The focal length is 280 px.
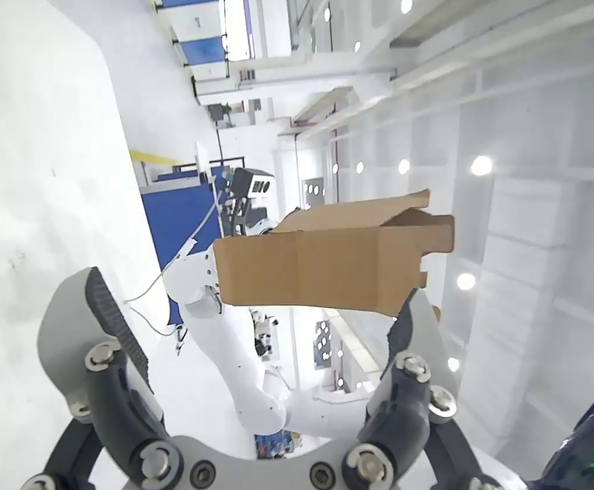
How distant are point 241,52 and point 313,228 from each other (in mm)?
6774

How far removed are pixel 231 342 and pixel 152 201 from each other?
0.844 metres

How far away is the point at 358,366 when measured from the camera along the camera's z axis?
7.100 m

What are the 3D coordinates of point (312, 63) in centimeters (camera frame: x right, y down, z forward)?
(27.3, -343.4, 573.4)

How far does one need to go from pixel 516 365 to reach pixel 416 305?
18.858 feet

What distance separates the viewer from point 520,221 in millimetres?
4417

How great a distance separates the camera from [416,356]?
0.294 feet

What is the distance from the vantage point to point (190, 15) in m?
4.208

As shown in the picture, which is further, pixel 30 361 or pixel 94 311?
pixel 30 361

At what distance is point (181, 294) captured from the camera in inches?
16.09

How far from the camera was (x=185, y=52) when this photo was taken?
4.982 metres

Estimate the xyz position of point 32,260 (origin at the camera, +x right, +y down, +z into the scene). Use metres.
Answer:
(-0.278, 0.013, 0.258)

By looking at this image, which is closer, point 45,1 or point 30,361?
point 30,361

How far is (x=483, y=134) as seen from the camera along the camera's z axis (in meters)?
4.799

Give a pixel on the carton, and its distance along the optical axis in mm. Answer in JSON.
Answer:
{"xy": [318, 261], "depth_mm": 279}

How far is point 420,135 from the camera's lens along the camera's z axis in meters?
5.713

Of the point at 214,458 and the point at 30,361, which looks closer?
the point at 214,458

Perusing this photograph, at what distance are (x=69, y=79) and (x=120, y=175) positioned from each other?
0.569ft
